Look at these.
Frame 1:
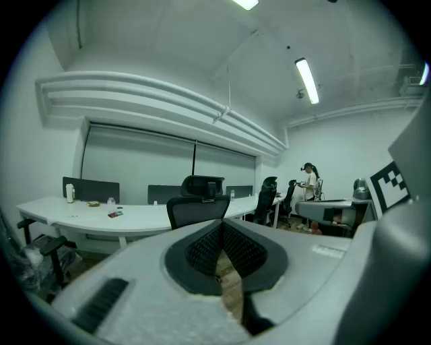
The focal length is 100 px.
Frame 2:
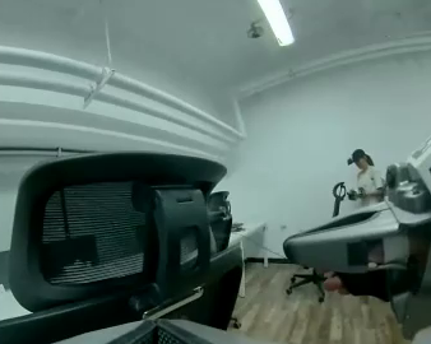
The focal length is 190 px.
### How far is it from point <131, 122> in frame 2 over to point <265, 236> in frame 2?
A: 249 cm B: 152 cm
A: 249 cm

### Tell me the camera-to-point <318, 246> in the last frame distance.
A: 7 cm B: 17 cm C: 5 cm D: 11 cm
B: 17 cm

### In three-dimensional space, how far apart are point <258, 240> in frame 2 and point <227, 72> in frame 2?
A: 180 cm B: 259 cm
B: 259 cm

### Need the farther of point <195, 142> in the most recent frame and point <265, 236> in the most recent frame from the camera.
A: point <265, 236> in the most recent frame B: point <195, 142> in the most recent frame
A: point <265, 236> in the most recent frame

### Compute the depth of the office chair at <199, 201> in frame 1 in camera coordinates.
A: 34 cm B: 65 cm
B: 65 cm

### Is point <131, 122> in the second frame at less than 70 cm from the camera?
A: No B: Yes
A: No

